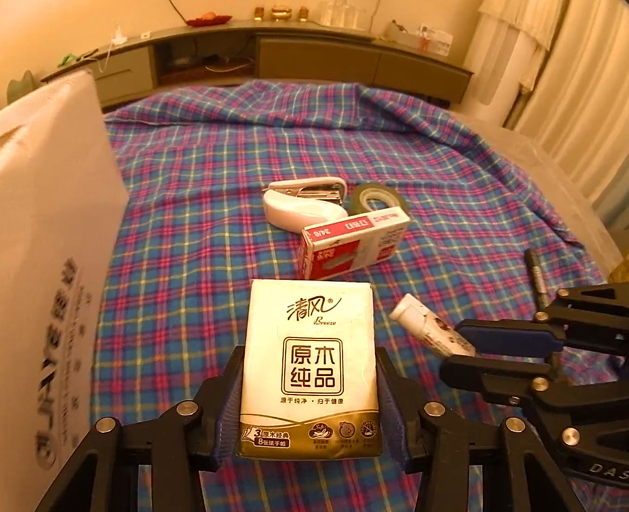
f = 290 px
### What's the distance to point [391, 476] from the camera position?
112 mm from the camera.

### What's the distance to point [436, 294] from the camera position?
184 mm from the camera.

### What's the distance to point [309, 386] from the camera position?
96 mm from the camera.

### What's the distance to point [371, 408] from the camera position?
93 mm from the camera.

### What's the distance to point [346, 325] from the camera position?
111 mm from the camera.

